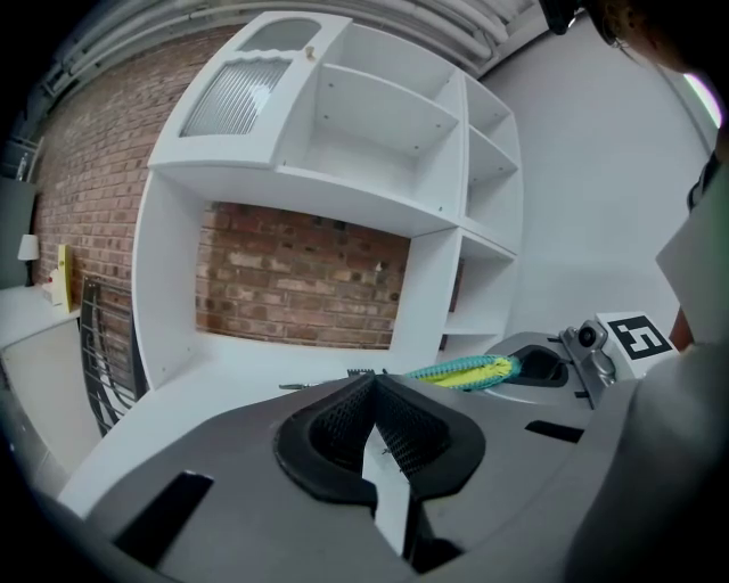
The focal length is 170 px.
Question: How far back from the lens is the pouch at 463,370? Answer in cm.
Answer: around 10.1 centimeters

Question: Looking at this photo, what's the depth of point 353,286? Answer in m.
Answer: around 0.638 meters

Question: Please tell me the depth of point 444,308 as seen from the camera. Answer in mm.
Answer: around 393 millimeters

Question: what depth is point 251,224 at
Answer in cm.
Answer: around 49.5 centimeters

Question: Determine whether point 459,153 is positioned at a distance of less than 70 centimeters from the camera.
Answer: yes

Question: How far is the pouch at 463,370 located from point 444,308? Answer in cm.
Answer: around 31.5 centimeters

